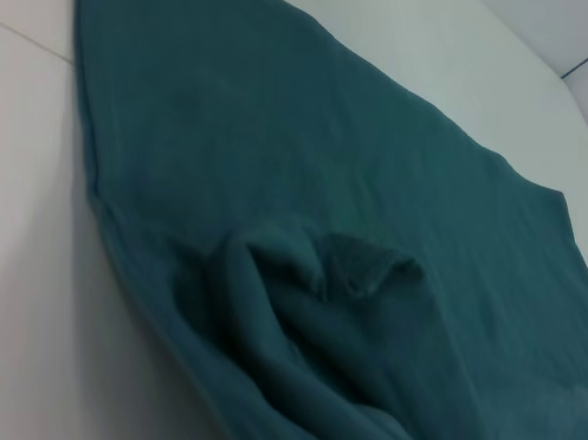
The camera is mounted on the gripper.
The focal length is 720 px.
**How far does the camera sit from the spot at pixel column 18, row 180, in metres? Digits only.**
0.245

**What distance is the spot at pixel column 273, row 109 from the camera at, in metres? Digits only.**
0.394

**i need the depth for the spot at pixel column 555, row 153
In metres, please. Digits only.**
0.817

**So how much further back is the spot at pixel column 322, row 187 than the spot at pixel column 50, row 24, then, in metres? Digits only.**
0.086

**What's the distance to the spot at pixel column 497, row 292 from the camera position, in metres? Digits only.**
0.479

